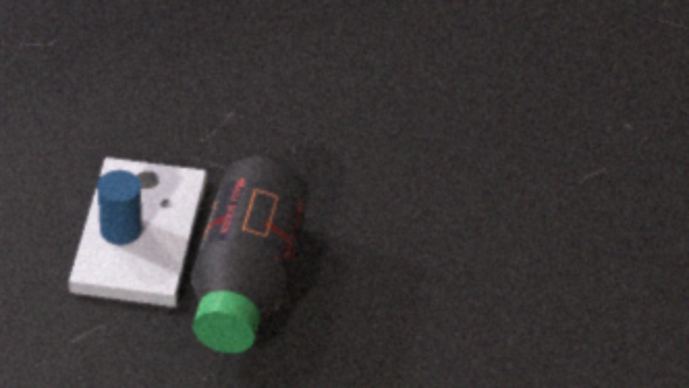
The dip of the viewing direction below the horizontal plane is 47°.
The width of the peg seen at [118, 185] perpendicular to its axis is 2.2 cm.
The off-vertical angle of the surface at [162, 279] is 90°.
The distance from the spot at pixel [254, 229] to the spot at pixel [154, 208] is 7.9 cm.
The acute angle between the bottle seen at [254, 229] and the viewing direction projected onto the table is 9°.
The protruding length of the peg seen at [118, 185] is 3.3 cm.
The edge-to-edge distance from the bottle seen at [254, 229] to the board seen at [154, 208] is 1.2 cm.
